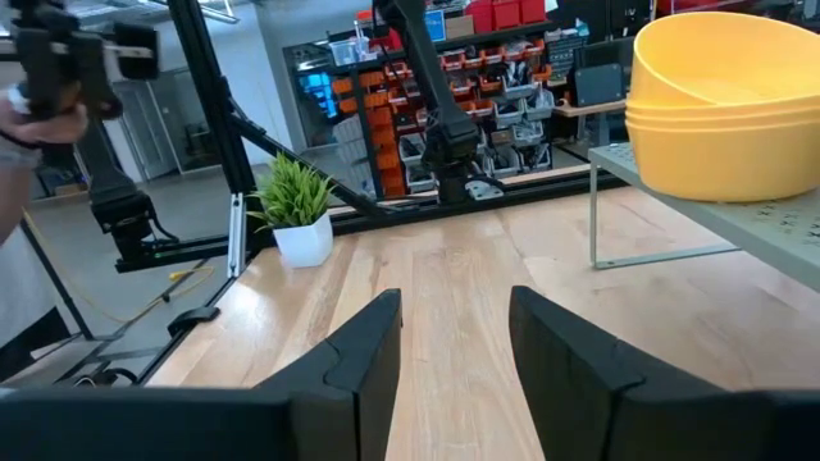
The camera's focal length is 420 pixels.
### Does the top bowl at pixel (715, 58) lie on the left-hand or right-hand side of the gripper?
Right.

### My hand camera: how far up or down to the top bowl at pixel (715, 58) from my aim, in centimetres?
7 centimeters up.

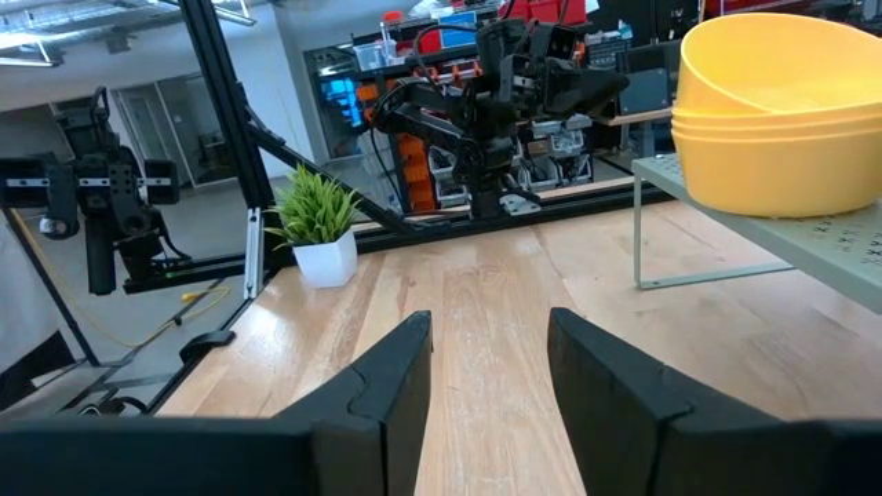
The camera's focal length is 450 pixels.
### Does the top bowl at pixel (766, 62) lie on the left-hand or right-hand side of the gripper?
Right.

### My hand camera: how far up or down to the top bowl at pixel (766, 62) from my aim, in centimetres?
7 centimeters up.

